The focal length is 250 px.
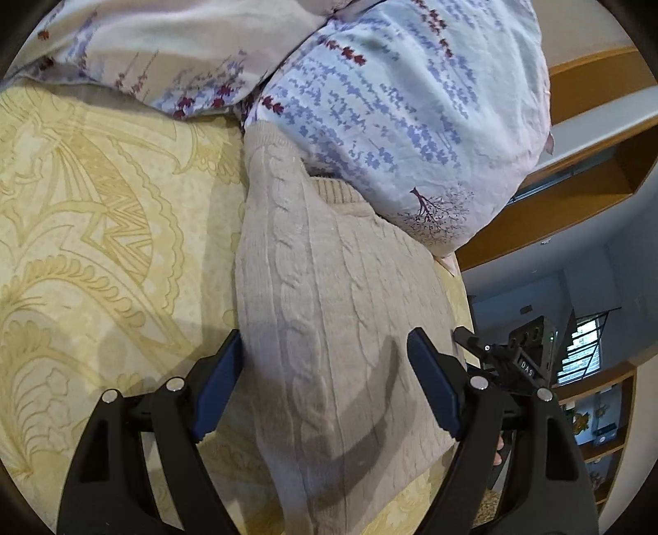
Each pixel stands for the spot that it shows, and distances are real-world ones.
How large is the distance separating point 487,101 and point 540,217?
154.4cm

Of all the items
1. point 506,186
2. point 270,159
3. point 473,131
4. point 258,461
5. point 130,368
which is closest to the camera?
point 130,368

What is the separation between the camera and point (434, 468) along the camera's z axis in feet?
0.688

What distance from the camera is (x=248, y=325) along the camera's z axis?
0.339 feet

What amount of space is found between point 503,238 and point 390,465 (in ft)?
5.508

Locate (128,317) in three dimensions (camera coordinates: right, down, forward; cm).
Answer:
(-8.4, 2.1, 8.1)

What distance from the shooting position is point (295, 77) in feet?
0.456

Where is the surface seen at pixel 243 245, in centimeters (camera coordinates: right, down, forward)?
(-4.1, -1.2, 11.8)

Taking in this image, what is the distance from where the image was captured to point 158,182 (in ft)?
0.354

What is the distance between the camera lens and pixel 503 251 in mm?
1326

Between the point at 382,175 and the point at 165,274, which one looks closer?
the point at 165,274

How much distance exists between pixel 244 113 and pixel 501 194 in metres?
0.319

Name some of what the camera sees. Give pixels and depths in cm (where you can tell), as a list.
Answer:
- folded beige cable-knit sweater (329,313)
- blue-and-pink floral pillow (411,103): 15.6 cm

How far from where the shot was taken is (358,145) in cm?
17.3

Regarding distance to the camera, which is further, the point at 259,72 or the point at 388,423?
the point at 259,72

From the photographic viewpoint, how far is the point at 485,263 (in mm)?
1431

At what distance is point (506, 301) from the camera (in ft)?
11.279

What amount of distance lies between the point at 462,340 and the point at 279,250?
0.688 ft
